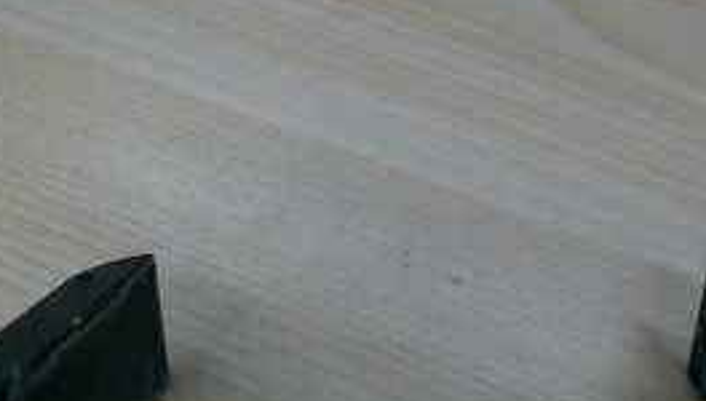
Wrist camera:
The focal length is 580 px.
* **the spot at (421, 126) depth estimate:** 12.5 cm
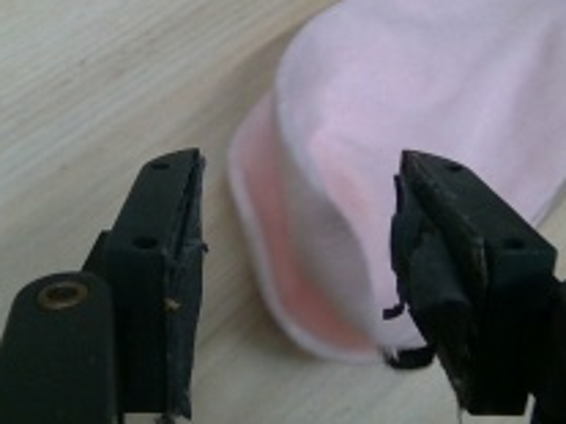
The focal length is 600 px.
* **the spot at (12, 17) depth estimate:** 14.7 cm
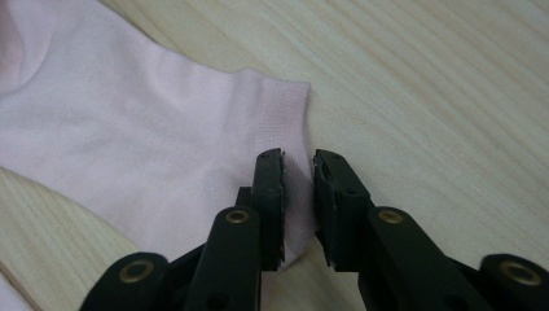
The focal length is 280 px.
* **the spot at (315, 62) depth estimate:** 12.6 cm
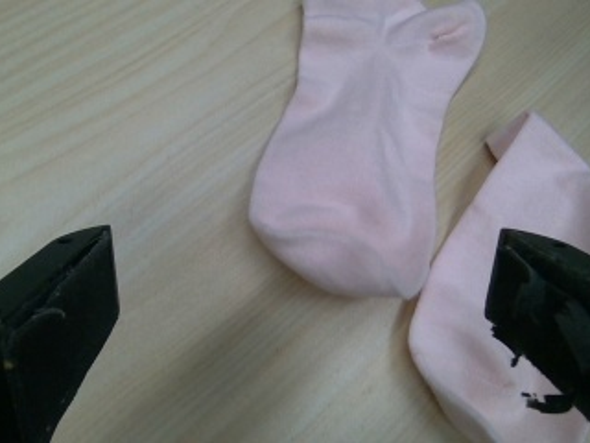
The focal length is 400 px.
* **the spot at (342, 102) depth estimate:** 19.3 cm
